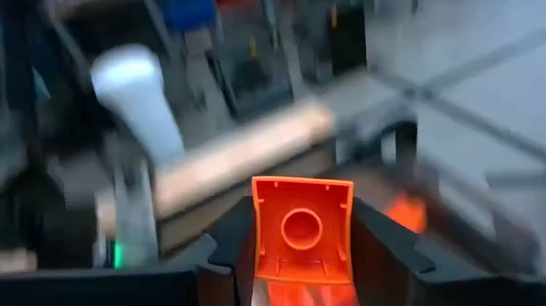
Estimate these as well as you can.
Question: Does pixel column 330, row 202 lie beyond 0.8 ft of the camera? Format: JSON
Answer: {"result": false}

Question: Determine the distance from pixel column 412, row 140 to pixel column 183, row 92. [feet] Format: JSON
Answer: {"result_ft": 7}

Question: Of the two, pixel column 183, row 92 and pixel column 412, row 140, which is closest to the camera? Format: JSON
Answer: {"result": "pixel column 412, row 140"}

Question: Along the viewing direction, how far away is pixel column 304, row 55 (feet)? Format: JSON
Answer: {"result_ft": 7}

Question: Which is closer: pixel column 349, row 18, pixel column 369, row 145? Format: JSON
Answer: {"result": "pixel column 369, row 145"}

